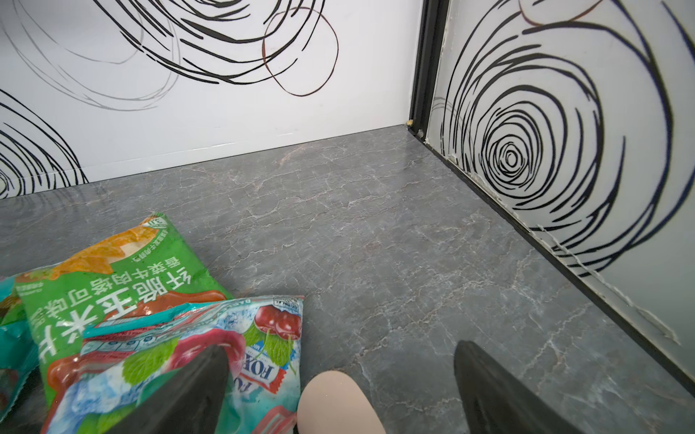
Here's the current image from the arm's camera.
closest between the point at column 518, row 98 and the point at column 230, row 346 - the point at column 230, row 346
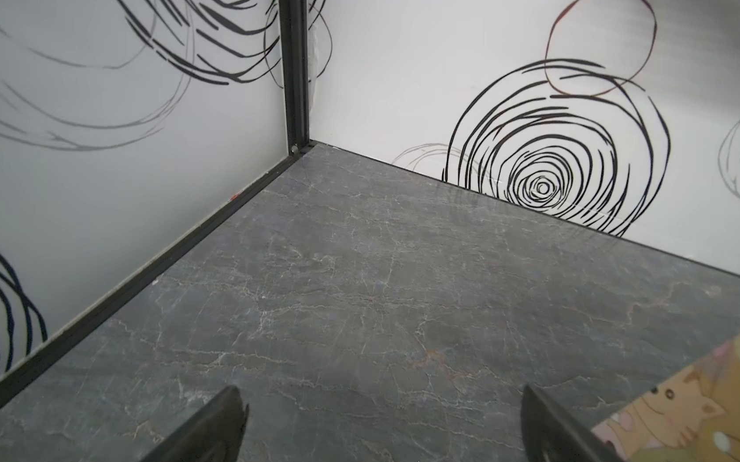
closest between the point at column 197, row 4 and the point at column 611, row 358 - the point at column 611, row 358
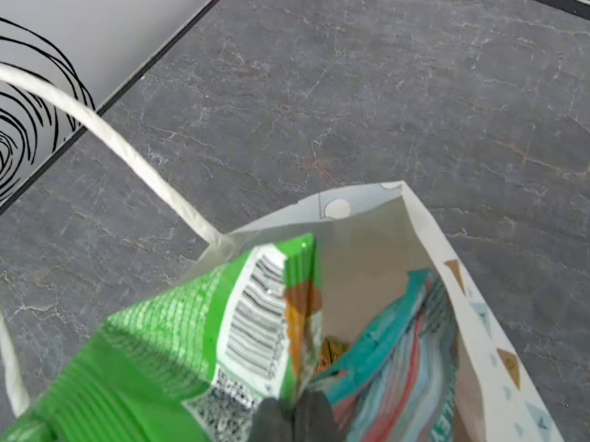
closest between the point at column 541, row 233 and the point at column 504, row 5 - the point at column 541, row 233
